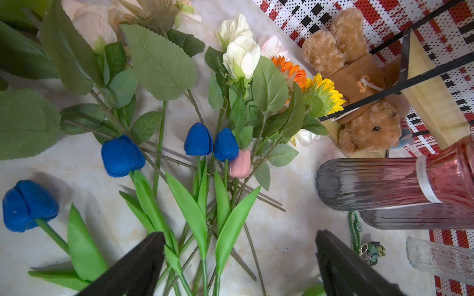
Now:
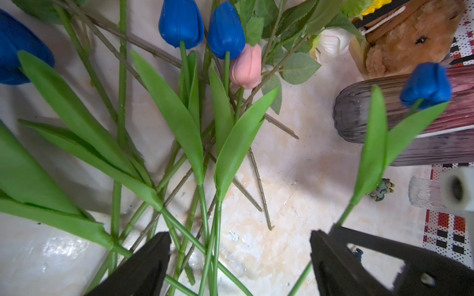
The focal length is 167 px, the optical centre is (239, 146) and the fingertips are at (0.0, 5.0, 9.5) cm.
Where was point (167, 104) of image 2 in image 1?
[183, 201]
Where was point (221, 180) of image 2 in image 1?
[220, 256]
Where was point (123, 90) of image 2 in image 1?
[155, 187]
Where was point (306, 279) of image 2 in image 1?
out of view
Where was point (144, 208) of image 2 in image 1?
[162, 279]
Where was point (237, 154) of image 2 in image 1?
[233, 234]
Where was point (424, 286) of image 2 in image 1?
out of view
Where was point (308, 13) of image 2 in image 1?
[283, 125]
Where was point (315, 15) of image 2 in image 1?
[288, 125]
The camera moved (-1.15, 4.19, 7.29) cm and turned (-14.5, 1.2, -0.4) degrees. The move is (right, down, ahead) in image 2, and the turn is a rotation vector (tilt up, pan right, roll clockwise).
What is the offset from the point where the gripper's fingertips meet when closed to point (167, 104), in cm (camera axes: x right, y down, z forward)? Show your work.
Match in image 1: (183, 201)
Lens distortion: small, but non-square pixels can throw off triangulation
Estimated depth ~ 13.4 cm
Right of the camera ~ -5.8 cm
Down from the camera ~ -3.1 cm
From the fingertips = (right, down, depth) - fingertips = (-5.8, -3.1, 13.4) - (0.0, 5.0, 9.5) = (-5.8, -8.1, 3.9) cm
Between the fingers? no
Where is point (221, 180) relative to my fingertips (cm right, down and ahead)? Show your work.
Match in image 1: (220, 256)
Lens distortion: small, but non-square pixels can throw off triangulation
Estimated depth ~ 15.8 cm
Right of the camera = (x - centre x) * depth / focal length = (221 - 239) * 15.8 / 167 = -1.7 cm
Down from the camera = (y - centre y) * depth / focal length = (180 - 146) * 15.8 / 167 = 3.2 cm
From the fingertips = (right, down, depth) - fingertips = (-1.7, 3.2, 15.8) - (0.0, 5.0, 9.5) = (-1.7, -1.8, 6.3) cm
Between the fingers? no
